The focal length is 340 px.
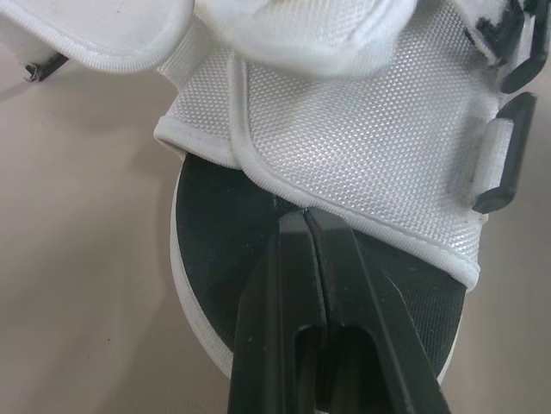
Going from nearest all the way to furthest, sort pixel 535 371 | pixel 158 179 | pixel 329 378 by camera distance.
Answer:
pixel 329 378, pixel 535 371, pixel 158 179

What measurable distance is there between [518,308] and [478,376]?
1.20 inches

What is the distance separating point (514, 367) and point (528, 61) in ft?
0.29

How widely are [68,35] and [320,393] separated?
105 mm

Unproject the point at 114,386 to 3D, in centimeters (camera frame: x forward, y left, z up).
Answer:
(8.9, 4.3, -4.8)

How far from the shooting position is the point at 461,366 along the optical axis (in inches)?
3.81

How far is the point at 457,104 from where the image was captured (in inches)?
4.22

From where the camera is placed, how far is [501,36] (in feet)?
0.31

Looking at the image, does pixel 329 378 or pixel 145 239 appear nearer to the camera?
pixel 329 378

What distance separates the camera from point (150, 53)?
0.304 feet

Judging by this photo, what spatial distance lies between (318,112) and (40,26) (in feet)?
0.26

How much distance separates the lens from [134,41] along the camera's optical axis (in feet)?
0.30

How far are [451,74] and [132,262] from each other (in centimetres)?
12.0

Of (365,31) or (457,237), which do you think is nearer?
(365,31)

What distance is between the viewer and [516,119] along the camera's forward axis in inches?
3.75

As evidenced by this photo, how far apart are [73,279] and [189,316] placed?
42mm

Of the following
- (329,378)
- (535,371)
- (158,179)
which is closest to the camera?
(329,378)

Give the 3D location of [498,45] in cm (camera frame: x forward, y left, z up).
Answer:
(9.6, -6.4, 4.7)

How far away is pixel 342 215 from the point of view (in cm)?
9.5

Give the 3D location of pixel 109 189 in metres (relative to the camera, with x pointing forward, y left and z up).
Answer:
(0.129, 0.064, 0.007)

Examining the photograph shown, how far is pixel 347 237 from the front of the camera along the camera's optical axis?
0.07 metres

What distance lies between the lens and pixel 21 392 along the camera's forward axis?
8.7cm
